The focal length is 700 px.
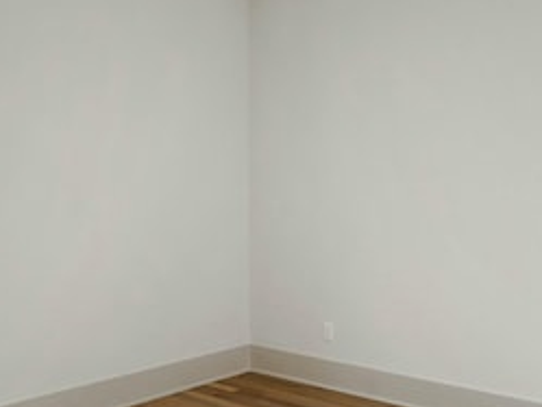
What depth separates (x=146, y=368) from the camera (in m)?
4.38

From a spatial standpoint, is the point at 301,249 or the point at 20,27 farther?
the point at 301,249

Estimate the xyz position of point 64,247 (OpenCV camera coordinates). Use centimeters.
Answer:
(-117, 24, 395)

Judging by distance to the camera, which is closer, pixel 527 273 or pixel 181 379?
pixel 527 273

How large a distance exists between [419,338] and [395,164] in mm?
1054

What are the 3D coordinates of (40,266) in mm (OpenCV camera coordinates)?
(-1264, 341, 3835)

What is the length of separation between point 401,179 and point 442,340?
3.21 feet

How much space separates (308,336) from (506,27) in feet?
7.67

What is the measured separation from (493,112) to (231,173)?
6.28 ft

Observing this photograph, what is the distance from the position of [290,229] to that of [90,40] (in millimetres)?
1834

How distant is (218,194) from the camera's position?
4899mm

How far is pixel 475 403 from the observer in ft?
12.9

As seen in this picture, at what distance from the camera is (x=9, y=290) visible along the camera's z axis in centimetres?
370

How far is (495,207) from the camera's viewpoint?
3.86 meters

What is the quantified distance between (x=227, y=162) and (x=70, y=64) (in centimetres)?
140

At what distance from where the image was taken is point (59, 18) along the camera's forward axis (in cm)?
389

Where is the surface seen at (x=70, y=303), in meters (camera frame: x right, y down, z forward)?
(-1.14, 0.56, 3.99)

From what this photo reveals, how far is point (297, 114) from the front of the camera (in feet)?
15.7

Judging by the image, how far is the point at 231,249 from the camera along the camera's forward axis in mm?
4993

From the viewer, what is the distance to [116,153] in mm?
4216

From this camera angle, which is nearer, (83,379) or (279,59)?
(83,379)
